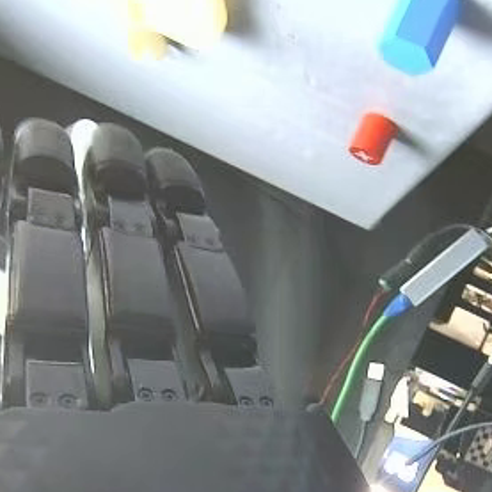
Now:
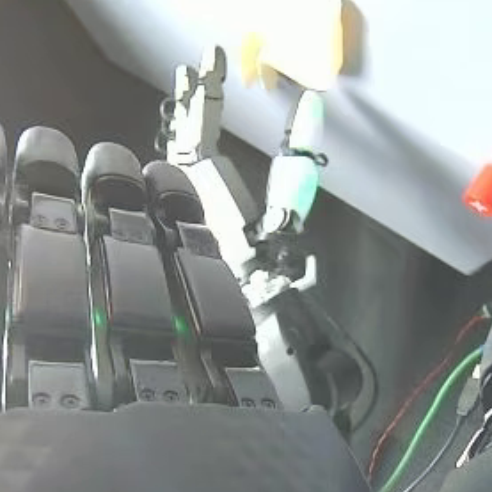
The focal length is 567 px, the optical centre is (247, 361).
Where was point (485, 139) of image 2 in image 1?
[361, 85]
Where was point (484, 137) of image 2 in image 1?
[357, 85]
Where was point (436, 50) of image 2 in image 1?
out of view
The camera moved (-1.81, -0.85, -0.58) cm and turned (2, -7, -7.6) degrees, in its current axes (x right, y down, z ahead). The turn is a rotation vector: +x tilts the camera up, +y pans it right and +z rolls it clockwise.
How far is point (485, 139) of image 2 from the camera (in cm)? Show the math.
In image 1: (361, 85)
Lens distortion: too large to triangulate
Depth: about 42.4 cm
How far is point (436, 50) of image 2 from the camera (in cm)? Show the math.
In image 1: out of view, so can't triangulate
Depth: about 35.7 cm
